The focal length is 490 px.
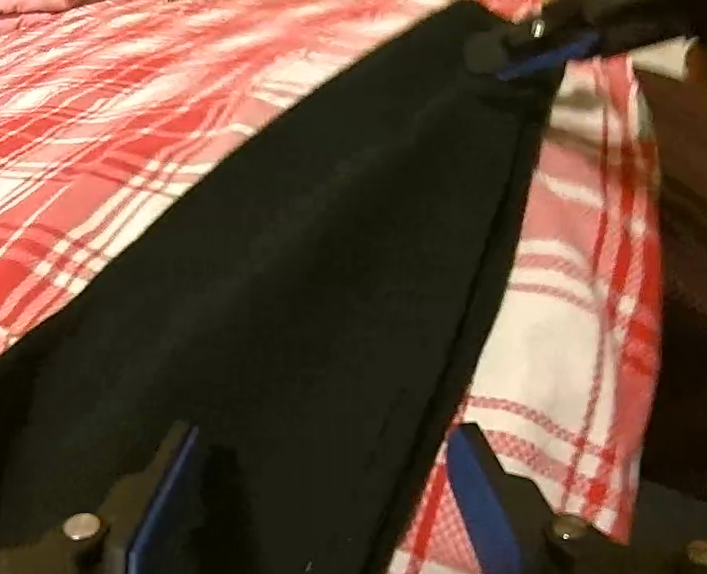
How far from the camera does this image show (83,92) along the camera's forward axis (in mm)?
400

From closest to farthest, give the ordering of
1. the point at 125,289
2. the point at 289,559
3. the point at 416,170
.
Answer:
the point at 289,559, the point at 125,289, the point at 416,170

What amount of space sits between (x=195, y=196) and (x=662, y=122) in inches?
14.78

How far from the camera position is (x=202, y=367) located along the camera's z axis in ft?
0.442

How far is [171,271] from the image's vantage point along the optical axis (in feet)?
0.533

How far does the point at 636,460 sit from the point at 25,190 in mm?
352

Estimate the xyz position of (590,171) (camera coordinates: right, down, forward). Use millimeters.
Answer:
(111, -54, 205)

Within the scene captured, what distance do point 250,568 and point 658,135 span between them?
387mm

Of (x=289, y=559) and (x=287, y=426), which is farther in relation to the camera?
(x=287, y=426)

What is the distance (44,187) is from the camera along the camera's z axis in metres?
0.250

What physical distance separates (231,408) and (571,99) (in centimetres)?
23.8

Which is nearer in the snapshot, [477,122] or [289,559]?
[289,559]

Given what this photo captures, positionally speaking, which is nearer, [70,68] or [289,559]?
[289,559]

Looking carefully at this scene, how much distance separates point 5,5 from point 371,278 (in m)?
1.353

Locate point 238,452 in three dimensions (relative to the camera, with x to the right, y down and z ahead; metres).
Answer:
(-0.030, 0.044, 0.122)

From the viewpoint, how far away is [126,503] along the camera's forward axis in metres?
0.076

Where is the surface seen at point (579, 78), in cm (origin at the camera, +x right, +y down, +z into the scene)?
(14.0, -12.8, 25.7)

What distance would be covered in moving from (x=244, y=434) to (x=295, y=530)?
30 millimetres

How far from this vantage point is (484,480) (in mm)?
90

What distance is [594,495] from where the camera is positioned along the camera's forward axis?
0.439ft

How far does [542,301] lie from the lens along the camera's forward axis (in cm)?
16.5

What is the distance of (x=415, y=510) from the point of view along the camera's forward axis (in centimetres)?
12.3

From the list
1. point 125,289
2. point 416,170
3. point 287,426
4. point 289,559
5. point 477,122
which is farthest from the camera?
point 477,122
